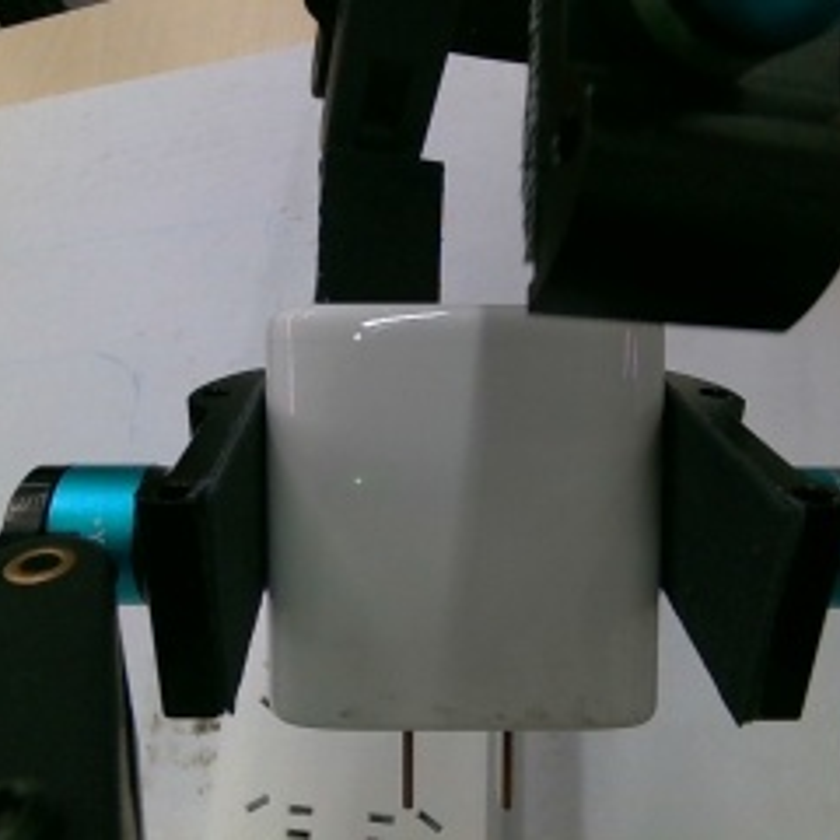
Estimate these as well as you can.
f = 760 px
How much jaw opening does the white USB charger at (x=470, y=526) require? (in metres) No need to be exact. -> about 0.05 m
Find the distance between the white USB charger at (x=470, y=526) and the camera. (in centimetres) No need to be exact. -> about 9 cm
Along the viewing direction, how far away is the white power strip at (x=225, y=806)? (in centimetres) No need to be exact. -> about 23 cm
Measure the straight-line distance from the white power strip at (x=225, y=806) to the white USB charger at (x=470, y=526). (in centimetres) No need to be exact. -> about 19 cm
